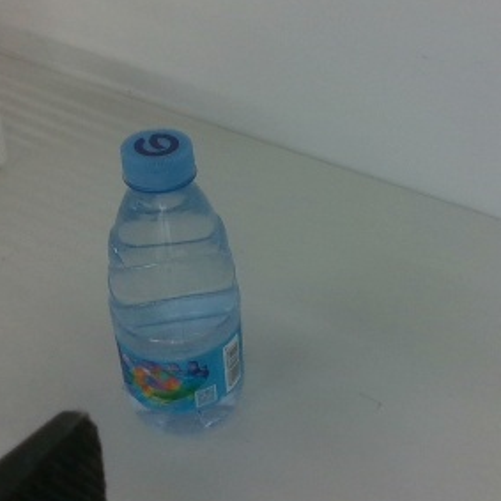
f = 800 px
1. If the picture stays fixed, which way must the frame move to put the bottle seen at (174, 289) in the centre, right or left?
left
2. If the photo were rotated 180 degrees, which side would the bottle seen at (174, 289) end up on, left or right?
right
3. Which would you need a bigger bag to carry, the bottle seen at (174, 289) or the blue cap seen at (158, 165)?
the bottle
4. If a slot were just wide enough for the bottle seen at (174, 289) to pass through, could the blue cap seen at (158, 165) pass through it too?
yes
